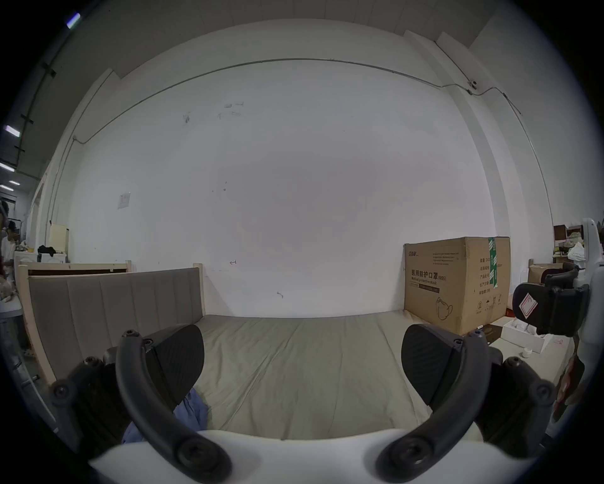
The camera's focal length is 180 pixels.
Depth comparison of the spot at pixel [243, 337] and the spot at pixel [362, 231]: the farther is the spot at pixel [362, 231].
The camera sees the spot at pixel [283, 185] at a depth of 49.1in.
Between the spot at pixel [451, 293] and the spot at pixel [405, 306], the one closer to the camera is the spot at pixel [451, 293].
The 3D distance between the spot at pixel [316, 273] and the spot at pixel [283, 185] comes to 26.2in.
